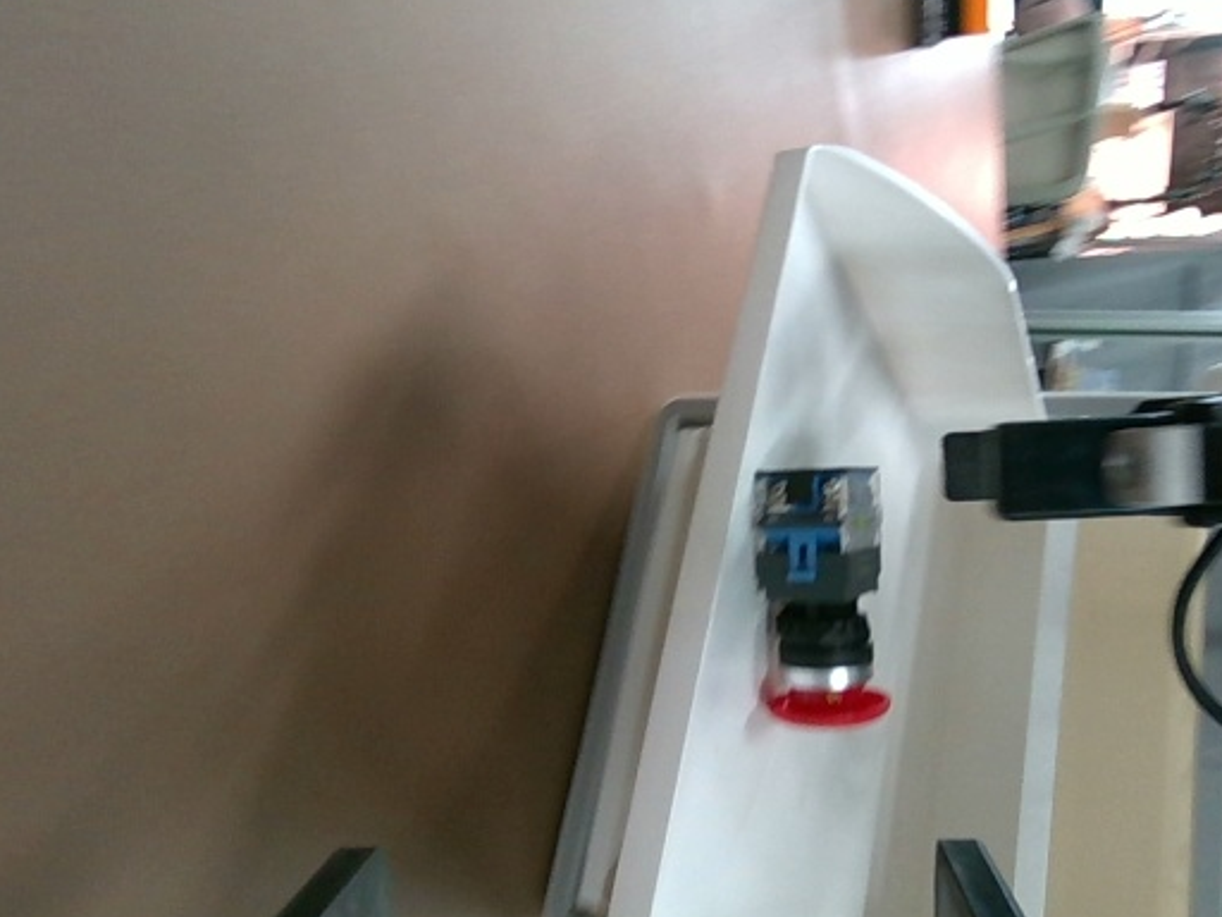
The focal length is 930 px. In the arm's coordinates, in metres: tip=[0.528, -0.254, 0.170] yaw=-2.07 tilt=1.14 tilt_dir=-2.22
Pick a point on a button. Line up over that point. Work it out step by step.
Button: at (819, 591)
Spot straight below the gripper: (63, 702)
Error right in the image ≈ 0.125 m
Error up in the image ≈ 0.013 m
Image right, in the arm's axes = (cos(yaw), sin(yaw)) = (cos(-2.07), sin(-2.07)) = (-0.479, -0.878)
Image up, in the arm's axes = (-sin(yaw), cos(yaw)) = (0.878, -0.479)
Move = error right × image right + error up × image up = 0.125 × (-0.479, -0.878) + 0.013 × (0.878, -0.479) = (-0.048, -0.116) m
Target = tip + move = (0.528, -0.254) + (-0.048, -0.116) = (0.480, -0.370) m
Distance to move = √((-0.048)² + (-0.116)²) = 0.126 m
Lined up before the move (within 0.02 m)? 0.126 ≥ 0.02, so no
